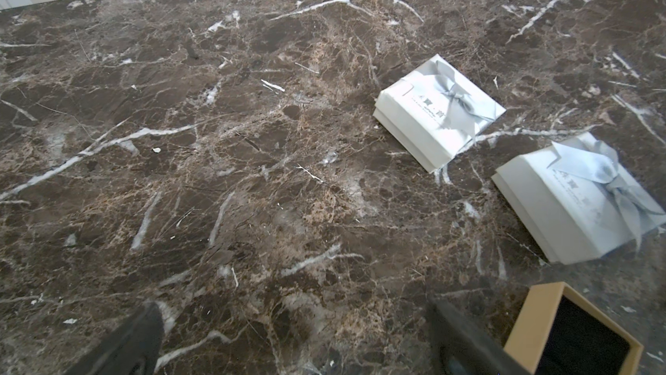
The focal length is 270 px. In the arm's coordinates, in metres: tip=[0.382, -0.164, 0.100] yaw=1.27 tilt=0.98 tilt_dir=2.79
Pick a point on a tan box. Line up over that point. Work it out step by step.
Tan box: at (529, 337)
Spot straight below the gripper: (284, 320)
Error right in the picture ≈ 0.152 m
Error up in the picture ≈ -0.010 m
Picture right, in the arm's axes = (cos(yaw), sin(yaw)) = (cos(1.27), sin(1.27)) = (0.296, 0.955)
Picture up, in the arm's axes = (-sin(yaw), cos(yaw)) = (-0.955, 0.296)
Move = error right × picture right + error up × picture up = 0.152 × (0.296, 0.955) + (-0.010) × (-0.955, 0.296) = (0.055, 0.142) m
New position = tip + move = (0.382, -0.164) + (0.055, 0.142) = (0.437, -0.022) m
Distance to move = √(0.055² + 0.142²) = 0.152 m
Lined up before the move (within 0.02 m)? 0.152 ≥ 0.02, so no
